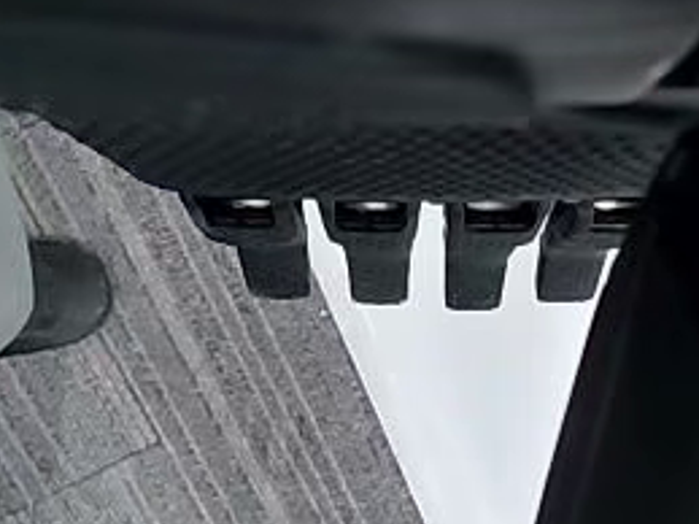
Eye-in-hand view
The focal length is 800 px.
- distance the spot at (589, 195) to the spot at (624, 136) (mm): 17
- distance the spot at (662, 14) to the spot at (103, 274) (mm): 534
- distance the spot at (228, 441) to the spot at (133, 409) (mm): 66
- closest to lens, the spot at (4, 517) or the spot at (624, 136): spot at (624, 136)
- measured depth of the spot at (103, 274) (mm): 552
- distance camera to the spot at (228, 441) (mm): 564
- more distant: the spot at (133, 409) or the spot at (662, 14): spot at (133, 409)
